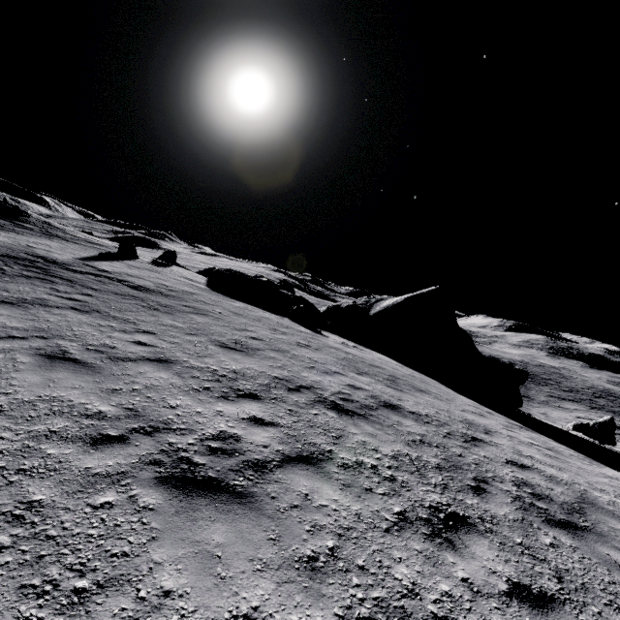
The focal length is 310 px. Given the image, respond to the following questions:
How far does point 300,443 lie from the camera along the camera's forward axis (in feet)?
17.2

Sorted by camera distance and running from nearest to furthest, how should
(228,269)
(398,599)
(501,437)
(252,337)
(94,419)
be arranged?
(398,599), (94,419), (501,437), (252,337), (228,269)

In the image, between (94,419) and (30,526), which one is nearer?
(30,526)

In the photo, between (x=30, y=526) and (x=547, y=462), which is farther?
(x=547, y=462)

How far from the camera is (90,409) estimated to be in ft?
15.0

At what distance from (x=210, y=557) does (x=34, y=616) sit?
123cm

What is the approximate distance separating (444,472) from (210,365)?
5.44 m

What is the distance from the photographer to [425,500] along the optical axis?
182 inches

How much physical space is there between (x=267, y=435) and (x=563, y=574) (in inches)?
168

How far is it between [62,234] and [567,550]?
110 feet

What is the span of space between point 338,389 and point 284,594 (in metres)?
5.82

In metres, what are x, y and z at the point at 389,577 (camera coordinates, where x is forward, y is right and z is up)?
(3.14, 0.81, -2.71)

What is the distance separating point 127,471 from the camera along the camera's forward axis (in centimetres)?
360

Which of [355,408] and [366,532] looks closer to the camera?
[366,532]

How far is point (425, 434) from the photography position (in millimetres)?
7152

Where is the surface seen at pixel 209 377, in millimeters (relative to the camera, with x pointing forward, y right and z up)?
(6832, -2210, -1484)

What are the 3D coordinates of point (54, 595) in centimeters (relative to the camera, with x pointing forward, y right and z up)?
(227, -187, -209)

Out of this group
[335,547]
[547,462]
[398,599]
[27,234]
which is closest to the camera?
[398,599]

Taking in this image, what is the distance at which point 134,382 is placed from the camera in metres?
5.71

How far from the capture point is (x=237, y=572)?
2.79 metres

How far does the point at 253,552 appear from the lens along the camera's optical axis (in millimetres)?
3014

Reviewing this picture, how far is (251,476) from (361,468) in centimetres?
189

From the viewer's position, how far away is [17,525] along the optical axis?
8.80 feet
